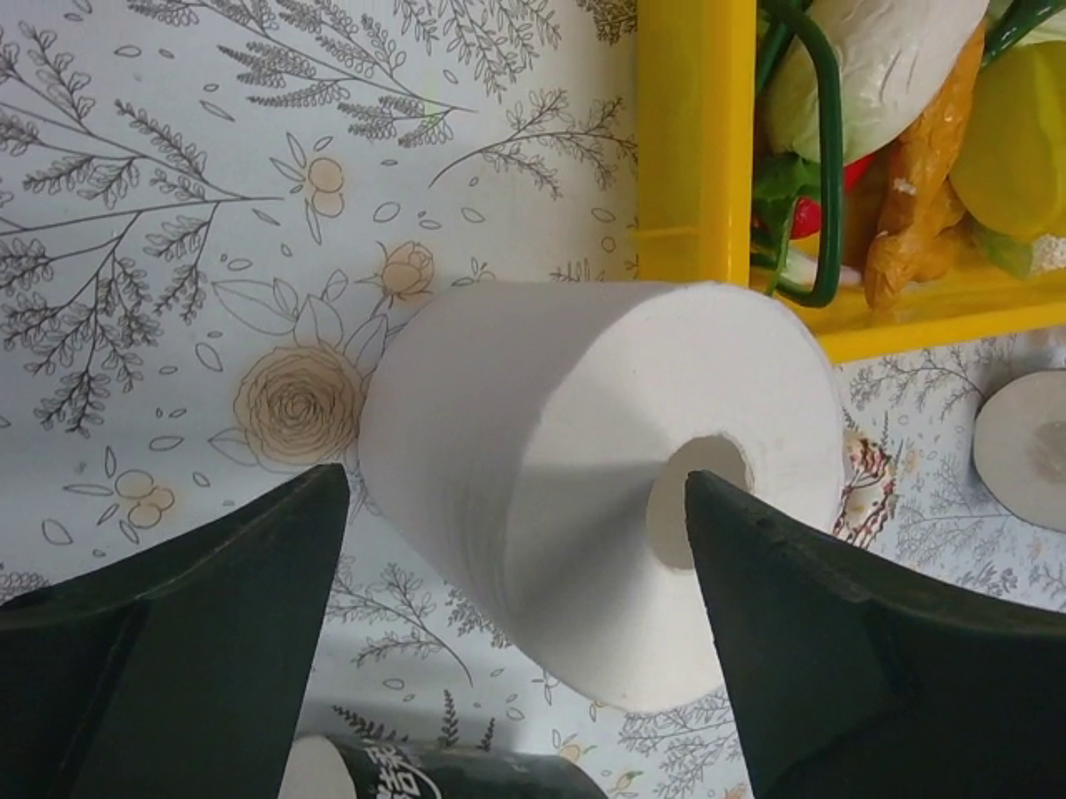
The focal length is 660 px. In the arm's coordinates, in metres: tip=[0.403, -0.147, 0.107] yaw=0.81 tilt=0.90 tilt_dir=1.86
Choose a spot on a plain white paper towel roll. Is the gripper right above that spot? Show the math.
Plain white paper towel roll: at (542, 416)
Going straight down, the gripper lands at: (514, 484)
Gap right in the picture ~ -0.004 m
Gap up in the picture ~ 0.018 m
Picture right, in the arm's axes = (cos(yaw), sin(yaw)) = (cos(0.81), sin(0.81)) = (0.689, 0.724)
Picture up, in the arm's axes = (-sin(yaw), cos(yaw)) = (-0.724, 0.689)
Move = gap right * picture right + gap up * picture up = -0.004 * (0.689, 0.724) + 0.018 * (-0.724, 0.689) = (-0.016, 0.010) m
Target = tip + move = (0.403, -0.147) + (-0.016, 0.010) = (0.387, -0.137) m
Distance to move = sqrt((-0.016)**2 + 0.010**2) = 0.019 m
Lined up (within 0.02 m)? 0.019 < 0.02, so yes
